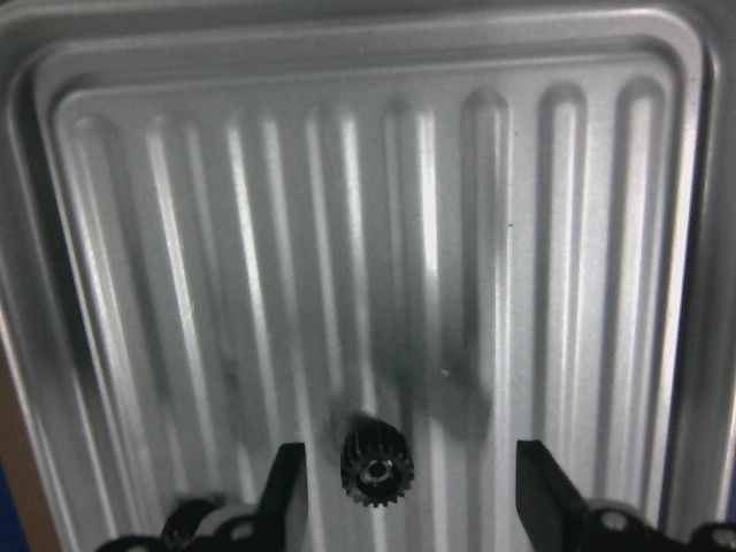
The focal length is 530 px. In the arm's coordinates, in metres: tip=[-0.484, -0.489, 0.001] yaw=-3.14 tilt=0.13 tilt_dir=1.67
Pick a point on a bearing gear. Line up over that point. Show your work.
Bearing gear: at (377, 467)
Where the gripper would land: (410, 472)
Gap right in the image: about -0.010 m
Gap up in the image: about 0.003 m
Image right, in the arm's axes = (cos(yaw), sin(yaw)) = (cos(-3.14), sin(-3.14)) = (-1.000, -0.002)
Image up, in the arm's axes = (-sin(yaw), cos(yaw)) = (0.002, -1.000)
Move = gap right * image right + gap up * image up = -0.010 * (-1.000, -0.002) + 0.003 * (0.002, -1.000) = (0.010, -0.003) m
New position = tip + move = (-0.484, -0.489) + (0.010, -0.003) = (-0.474, -0.492) m
Length of the move = sqrt(0.010^2 + (-0.003)^2) = 0.010 m
Lined up to begin with (within 0.02 m)? 0.010 < 0.02, so yes
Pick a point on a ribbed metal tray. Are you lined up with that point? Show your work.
Ribbed metal tray: at (679, 68)
Where the gripper would land: (410, 472)
Gap right in the image: about 0.068 m
Gap up in the image: about 0.114 m
Image right, in the arm's axes = (cos(yaw), sin(yaw)) = (cos(-3.14), sin(-3.14)) = (-1.000, -0.002)
Image up, in the arm's axes = (-sin(yaw), cos(yaw)) = (0.002, -1.000)
Move = gap right * image right + gap up * image up = 0.068 * (-1.000, -0.002) + 0.114 * (0.002, -1.000) = (-0.068, -0.114) m
New position = tip + move = (-0.484, -0.489) + (-0.068, -0.114) = (-0.552, -0.603) m
Length of the move = sqrt((-0.068)^2 + (-0.114)^2) = 0.133 m
Lined up (within 0.02 m)? 0.133 >= 0.02, so no
